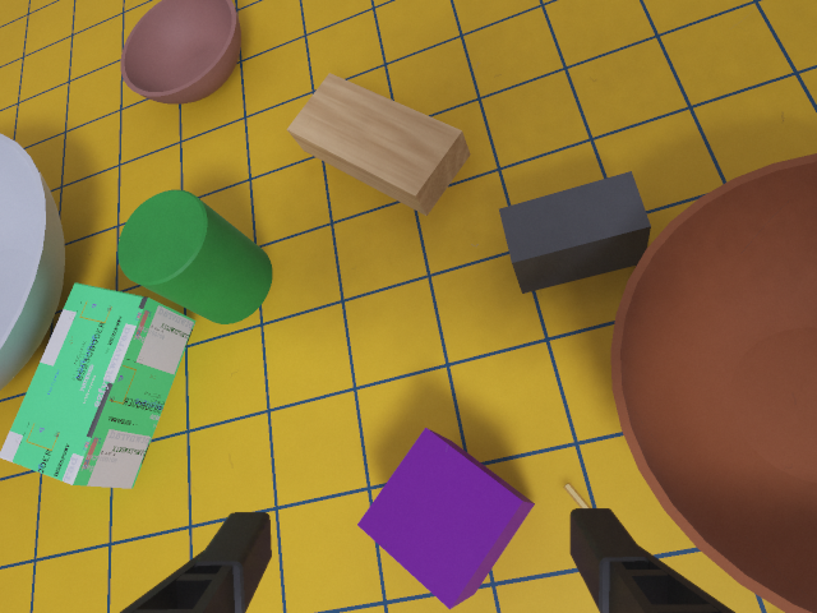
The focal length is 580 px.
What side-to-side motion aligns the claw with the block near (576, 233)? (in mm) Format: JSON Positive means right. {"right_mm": 62}
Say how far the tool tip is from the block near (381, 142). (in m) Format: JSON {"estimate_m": 0.208}
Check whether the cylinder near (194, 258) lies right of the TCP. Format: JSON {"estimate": false}
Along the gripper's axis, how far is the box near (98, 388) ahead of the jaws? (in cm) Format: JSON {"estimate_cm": 13.6}
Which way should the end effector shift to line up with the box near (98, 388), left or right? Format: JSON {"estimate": "left"}
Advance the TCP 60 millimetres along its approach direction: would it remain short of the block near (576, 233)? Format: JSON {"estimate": true}
